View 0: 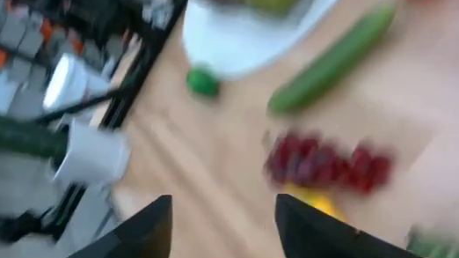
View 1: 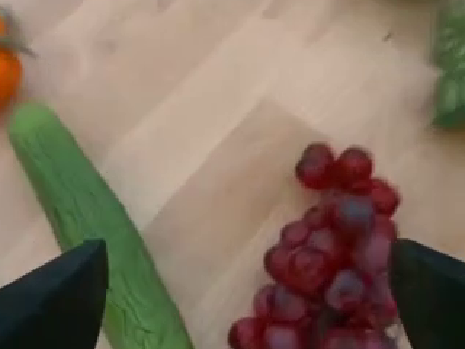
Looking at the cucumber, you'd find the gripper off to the right in this shot.
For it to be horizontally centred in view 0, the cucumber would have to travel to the left.
